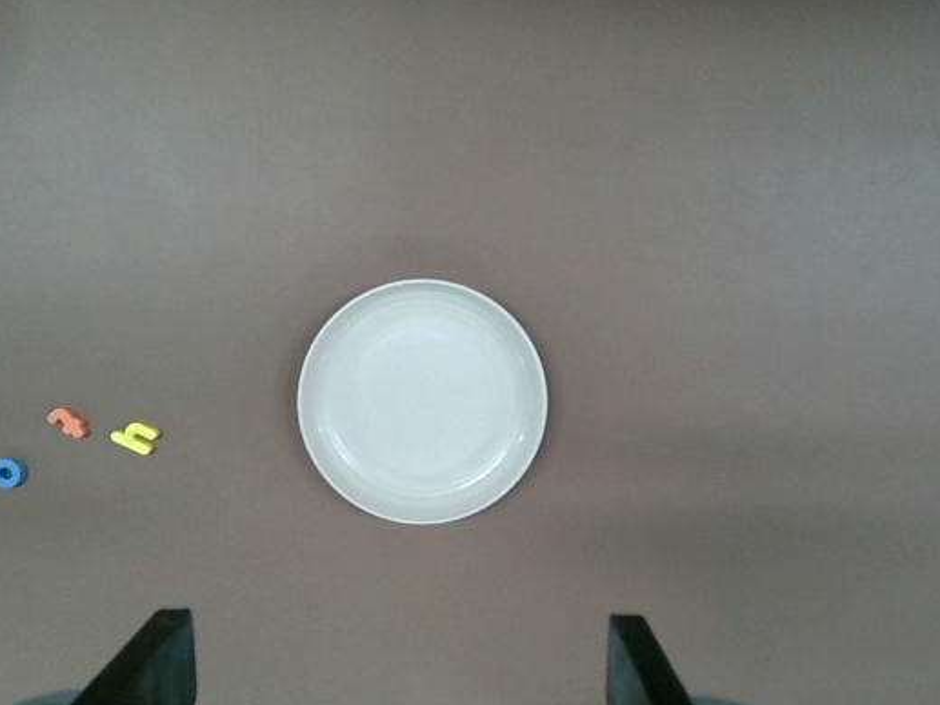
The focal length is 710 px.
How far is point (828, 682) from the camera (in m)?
0.615
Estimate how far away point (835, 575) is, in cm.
60.3
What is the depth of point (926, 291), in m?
0.573
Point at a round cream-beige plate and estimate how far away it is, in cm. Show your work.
Position in the image: (422, 400)
Endpoints: (297, 402), (548, 402)
Size in the image = 548 − 297 = 251 px
True size ≈ 20.1 cm
Depth = focal length × true size / size in the image = 710 × 20.1 / 251 = 56.9 cm
